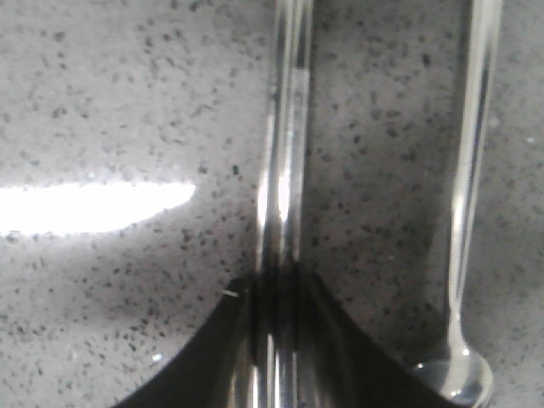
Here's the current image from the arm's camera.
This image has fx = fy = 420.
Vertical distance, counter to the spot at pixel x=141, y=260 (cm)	0
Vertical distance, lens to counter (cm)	12
